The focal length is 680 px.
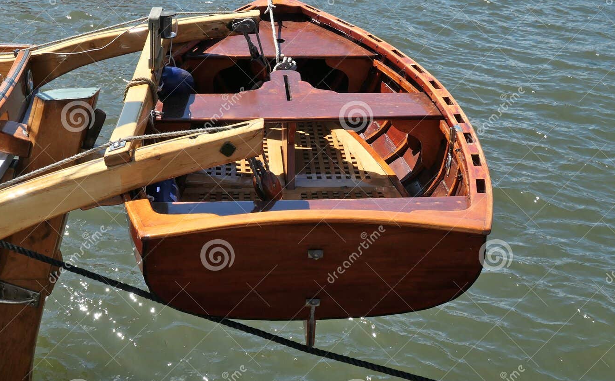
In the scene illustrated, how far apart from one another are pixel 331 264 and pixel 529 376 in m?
2.72

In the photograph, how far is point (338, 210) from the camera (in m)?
3.47

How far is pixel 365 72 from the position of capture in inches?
242

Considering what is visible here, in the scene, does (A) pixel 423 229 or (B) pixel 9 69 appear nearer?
(A) pixel 423 229

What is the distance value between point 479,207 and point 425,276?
49 centimetres

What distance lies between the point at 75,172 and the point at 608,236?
5540 millimetres

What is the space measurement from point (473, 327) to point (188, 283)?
3177mm

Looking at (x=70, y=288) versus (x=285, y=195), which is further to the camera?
(x=70, y=288)

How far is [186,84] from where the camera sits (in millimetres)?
4819

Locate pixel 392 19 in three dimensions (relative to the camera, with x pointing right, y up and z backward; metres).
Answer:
(1.33, 2.70, -10.71)

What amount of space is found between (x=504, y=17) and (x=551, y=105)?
2660 millimetres

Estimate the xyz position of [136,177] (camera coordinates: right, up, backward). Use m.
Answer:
(-0.84, 0.07, -3.31)

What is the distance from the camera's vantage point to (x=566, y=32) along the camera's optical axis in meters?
10.5

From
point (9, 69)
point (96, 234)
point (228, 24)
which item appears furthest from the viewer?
point (96, 234)

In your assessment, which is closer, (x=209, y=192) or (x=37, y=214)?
(x=37, y=214)

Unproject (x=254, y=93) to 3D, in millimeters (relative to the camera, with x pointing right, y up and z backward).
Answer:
(-372, 680, -4732)

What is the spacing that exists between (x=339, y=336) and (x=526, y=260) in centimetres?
212

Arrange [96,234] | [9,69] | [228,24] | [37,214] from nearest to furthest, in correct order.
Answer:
1. [37,214]
2. [9,69]
3. [228,24]
4. [96,234]

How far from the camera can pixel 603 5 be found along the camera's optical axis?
11298mm

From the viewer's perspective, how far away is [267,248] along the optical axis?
3.45 metres

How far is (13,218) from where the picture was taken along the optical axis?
10.2ft

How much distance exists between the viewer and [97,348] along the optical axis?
527cm

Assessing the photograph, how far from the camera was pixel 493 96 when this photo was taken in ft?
29.3
